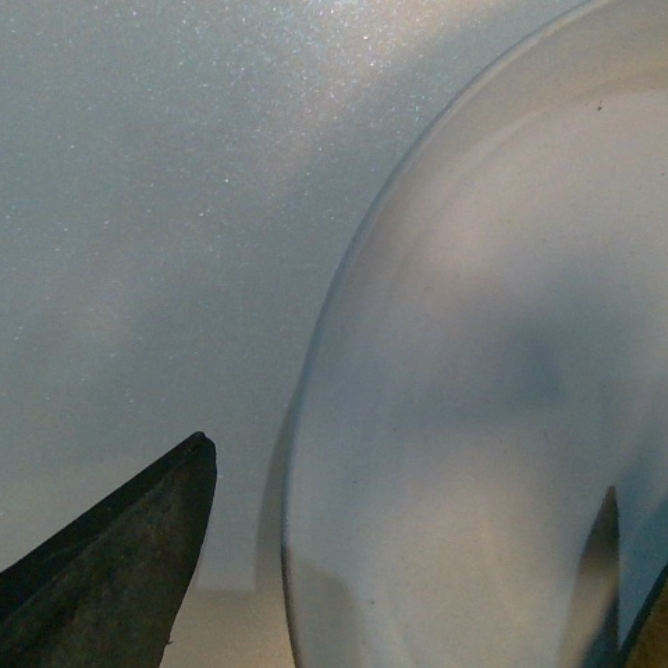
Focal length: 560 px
In the end effector frame, what up/down move lines me up with the plate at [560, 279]?
A) down by 2.4 centimetres
B) up by 2.4 centimetres
-> B) up by 2.4 centimetres
How far should the hand move laterally to line up with the plate?
A) right by 2.6 centimetres
B) left by 2.6 centimetres
-> A) right by 2.6 centimetres
Along the direction of approach, how far does the plate lie ahead of the tips in centimeters?
-> 2.7 centimetres.
